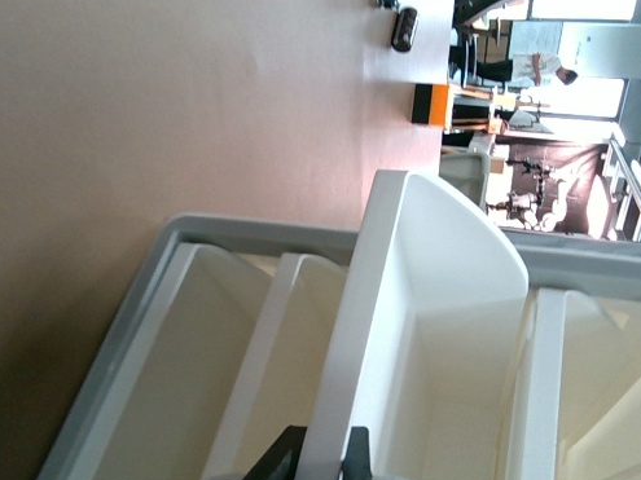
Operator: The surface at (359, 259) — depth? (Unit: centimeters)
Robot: Looks like 17.3 cm.
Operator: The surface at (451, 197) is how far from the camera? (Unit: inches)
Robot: 7.8 in.
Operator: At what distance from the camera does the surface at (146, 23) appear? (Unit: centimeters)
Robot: About 27.4 cm.
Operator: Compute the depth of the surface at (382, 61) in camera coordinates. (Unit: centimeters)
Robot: Roughly 72.1 cm.
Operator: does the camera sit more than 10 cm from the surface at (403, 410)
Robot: yes
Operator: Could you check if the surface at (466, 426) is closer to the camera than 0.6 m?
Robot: yes
